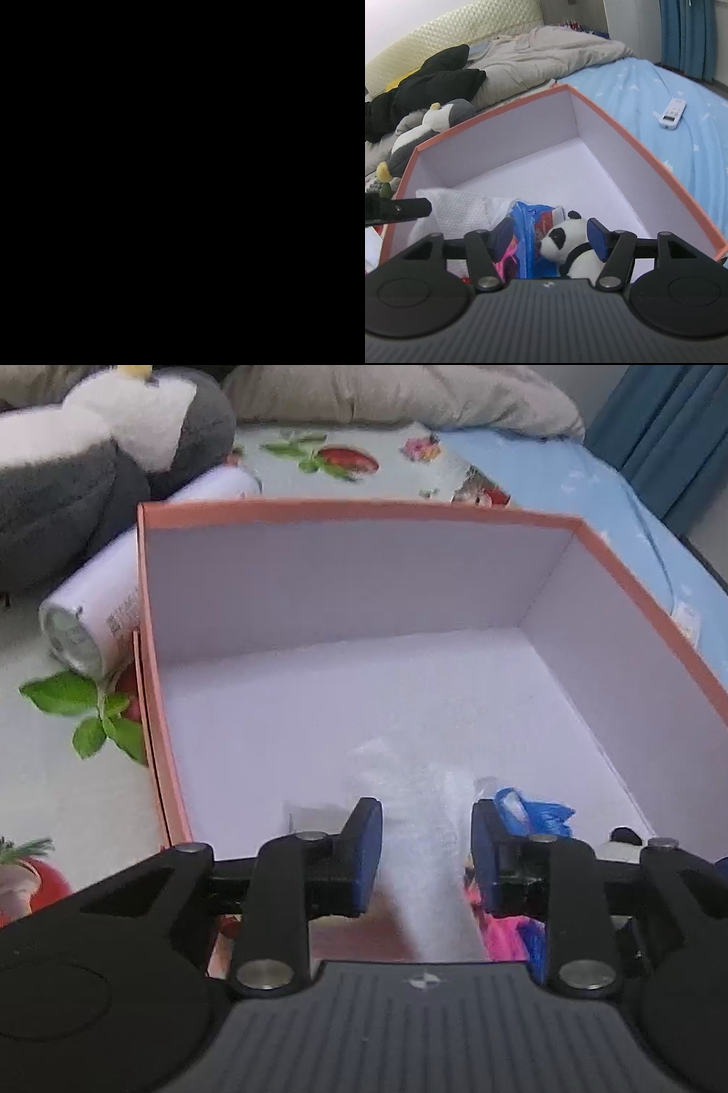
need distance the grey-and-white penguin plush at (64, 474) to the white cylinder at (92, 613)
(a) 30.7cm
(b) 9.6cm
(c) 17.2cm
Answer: b
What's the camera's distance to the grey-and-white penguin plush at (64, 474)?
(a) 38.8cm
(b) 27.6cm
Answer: b
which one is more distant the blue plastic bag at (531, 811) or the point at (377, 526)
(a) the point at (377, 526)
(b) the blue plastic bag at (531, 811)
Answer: a
